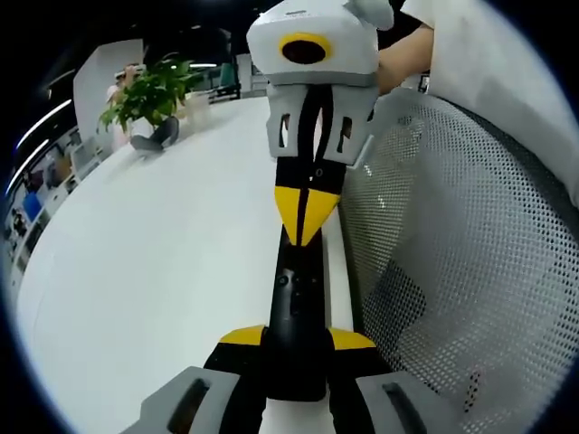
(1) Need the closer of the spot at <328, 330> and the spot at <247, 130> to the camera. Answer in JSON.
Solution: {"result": "spot at <328, 330>"}
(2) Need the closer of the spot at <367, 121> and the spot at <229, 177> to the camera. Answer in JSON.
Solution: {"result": "spot at <367, 121>"}
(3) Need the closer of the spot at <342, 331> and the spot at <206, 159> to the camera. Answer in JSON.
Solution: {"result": "spot at <342, 331>"}
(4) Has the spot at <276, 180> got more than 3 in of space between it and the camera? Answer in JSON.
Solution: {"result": true}
